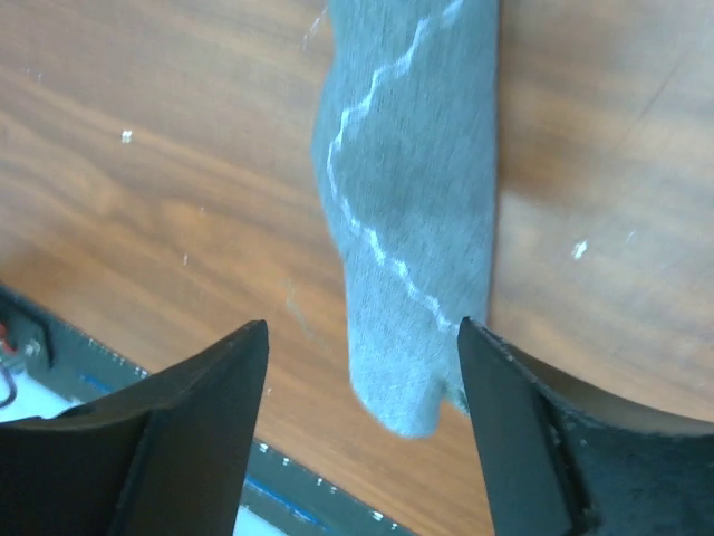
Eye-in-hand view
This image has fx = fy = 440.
* **the cloth at (405,136) lateral displacement:** right: 17 mm
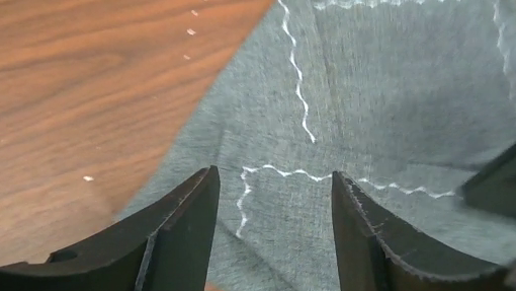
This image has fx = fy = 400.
* **the cloth at (387,75) lateral displacement:** right: 79 mm
